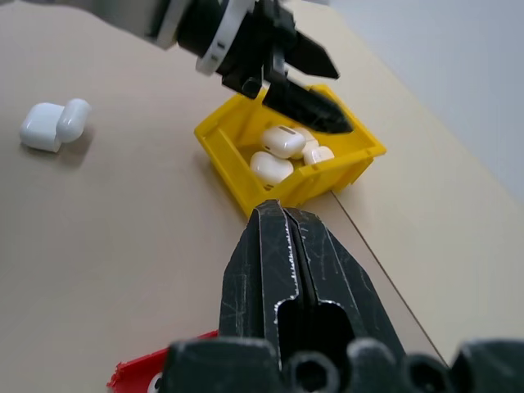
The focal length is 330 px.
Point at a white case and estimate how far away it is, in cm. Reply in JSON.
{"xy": [283, 140], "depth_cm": 37.8}
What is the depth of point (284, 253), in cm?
6.6
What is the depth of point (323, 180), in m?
0.342
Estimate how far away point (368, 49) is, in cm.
77.2
